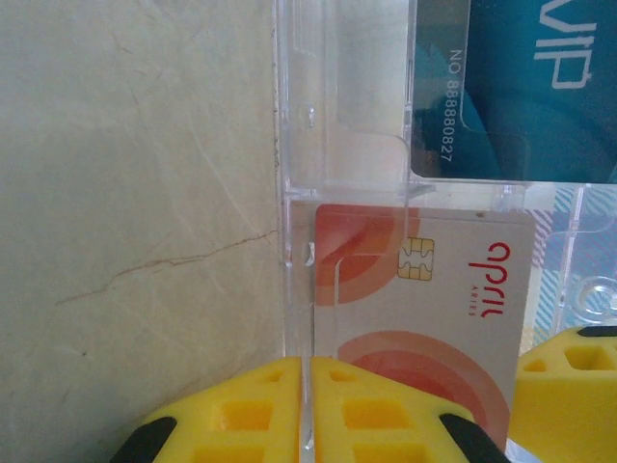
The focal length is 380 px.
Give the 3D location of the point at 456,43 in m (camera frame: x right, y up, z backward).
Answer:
(0.037, 0.046, -0.092)

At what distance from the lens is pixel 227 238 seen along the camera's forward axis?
0.263ft

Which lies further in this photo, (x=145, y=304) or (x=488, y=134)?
(x=488, y=134)

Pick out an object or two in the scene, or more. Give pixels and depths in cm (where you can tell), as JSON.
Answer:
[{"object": "pale card", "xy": [434, 290], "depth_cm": 9.9}, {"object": "blue card", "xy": [521, 87], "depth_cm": 8.9}, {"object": "clear rack", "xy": [347, 145]}]

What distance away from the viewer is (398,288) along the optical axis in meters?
0.10

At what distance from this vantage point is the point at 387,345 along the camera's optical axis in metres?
0.11

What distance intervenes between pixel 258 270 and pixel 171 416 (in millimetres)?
37

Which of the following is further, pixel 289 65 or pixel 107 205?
pixel 289 65

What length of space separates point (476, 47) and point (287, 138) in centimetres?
5.0

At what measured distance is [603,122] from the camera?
0.09 m

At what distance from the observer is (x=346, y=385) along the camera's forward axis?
0.242ft

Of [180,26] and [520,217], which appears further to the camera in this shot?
[520,217]

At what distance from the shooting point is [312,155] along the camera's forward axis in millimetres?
105

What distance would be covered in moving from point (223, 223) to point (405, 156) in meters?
0.05

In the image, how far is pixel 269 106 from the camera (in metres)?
0.09

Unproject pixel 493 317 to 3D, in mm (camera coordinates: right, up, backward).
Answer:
(48, -22, -95)

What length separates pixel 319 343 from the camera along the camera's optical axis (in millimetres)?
112
